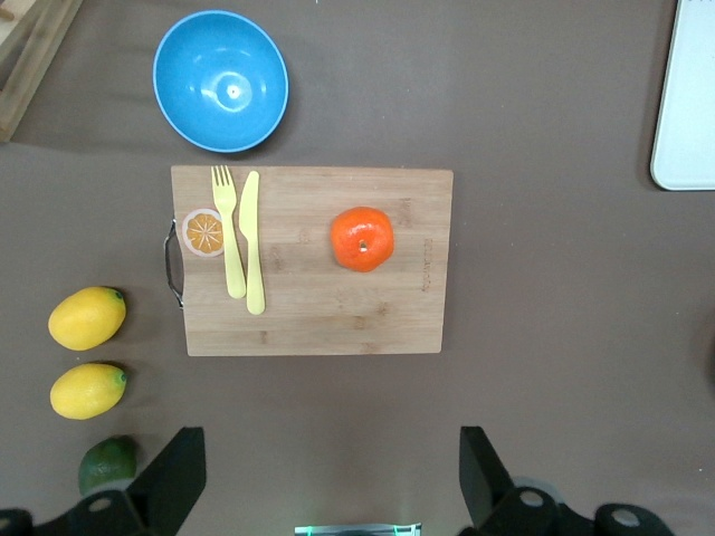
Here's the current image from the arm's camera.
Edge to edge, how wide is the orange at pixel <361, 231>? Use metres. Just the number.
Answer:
0.069
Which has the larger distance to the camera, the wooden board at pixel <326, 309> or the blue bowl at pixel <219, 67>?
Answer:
wooden board
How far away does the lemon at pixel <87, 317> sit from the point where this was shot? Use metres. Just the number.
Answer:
0.487
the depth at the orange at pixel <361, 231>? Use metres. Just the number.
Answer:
0.469
